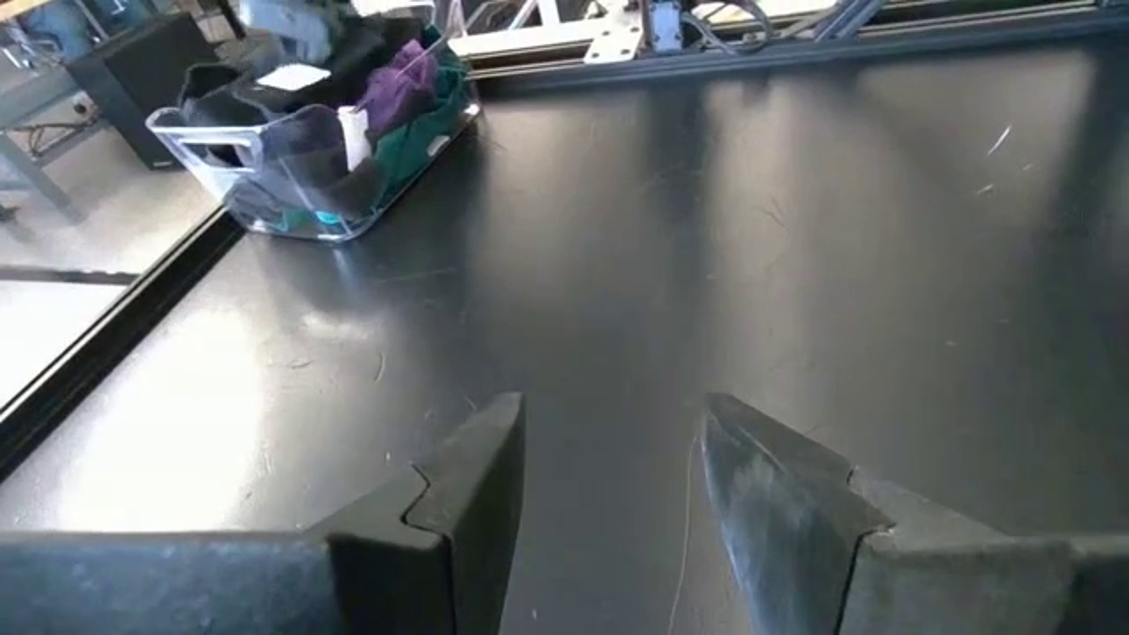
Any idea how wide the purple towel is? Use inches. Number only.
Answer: 1.7
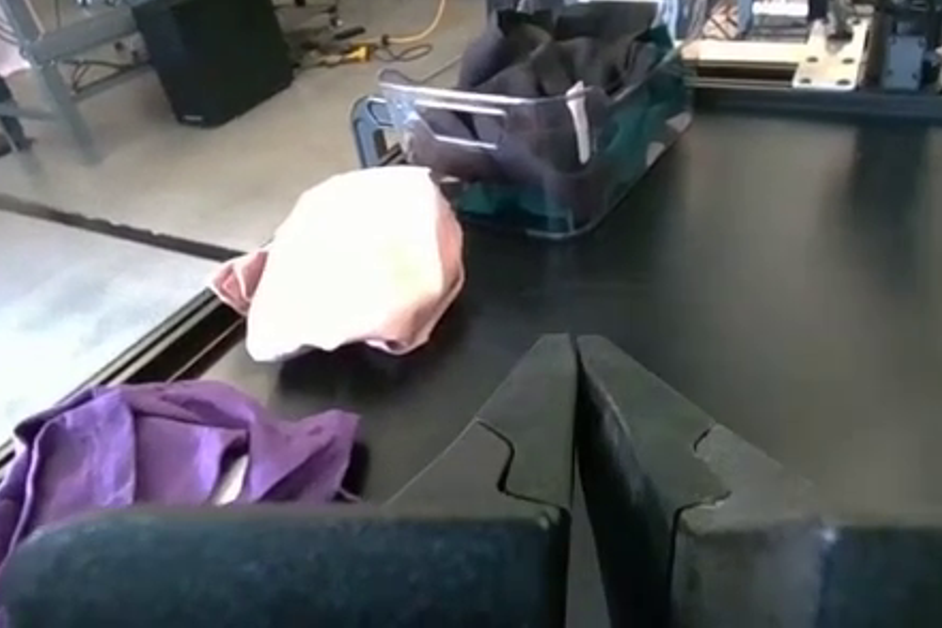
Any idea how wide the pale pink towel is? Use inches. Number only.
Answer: 5.4
